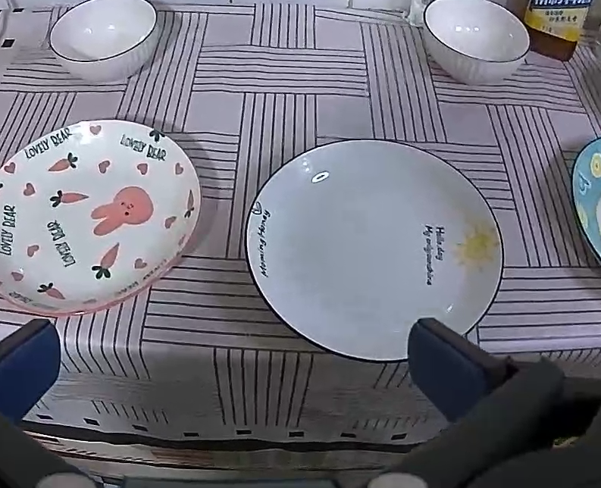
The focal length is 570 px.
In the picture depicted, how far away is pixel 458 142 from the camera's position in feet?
1.758

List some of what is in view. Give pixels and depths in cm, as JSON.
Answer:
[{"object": "pale sun plate", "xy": [375, 248], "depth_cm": 44.8}, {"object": "pink rabbit plate", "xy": [87, 216], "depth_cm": 46.0}, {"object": "striped cloth", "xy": [222, 82], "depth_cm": 56.7}]

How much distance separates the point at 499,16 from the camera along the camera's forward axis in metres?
0.577

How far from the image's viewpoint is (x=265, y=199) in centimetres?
44.3

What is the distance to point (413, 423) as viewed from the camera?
1.740ft

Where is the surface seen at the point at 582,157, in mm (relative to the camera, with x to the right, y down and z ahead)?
(270, -77, 488)

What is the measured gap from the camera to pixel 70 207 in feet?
1.525

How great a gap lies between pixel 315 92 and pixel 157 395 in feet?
1.085

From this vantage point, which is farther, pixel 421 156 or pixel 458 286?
pixel 421 156

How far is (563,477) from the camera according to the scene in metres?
0.064

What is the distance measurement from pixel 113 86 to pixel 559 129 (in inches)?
18.87

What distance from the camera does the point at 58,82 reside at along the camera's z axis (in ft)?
1.860

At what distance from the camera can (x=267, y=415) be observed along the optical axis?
0.506 m

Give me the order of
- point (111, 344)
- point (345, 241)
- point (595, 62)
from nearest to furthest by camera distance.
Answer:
point (111, 344), point (345, 241), point (595, 62)

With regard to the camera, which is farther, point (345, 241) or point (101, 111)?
point (101, 111)

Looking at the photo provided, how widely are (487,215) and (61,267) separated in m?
0.344

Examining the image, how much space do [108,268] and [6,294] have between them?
0.085 metres

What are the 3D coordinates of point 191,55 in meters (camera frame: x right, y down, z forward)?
(-0.117, -0.207, 0.592)
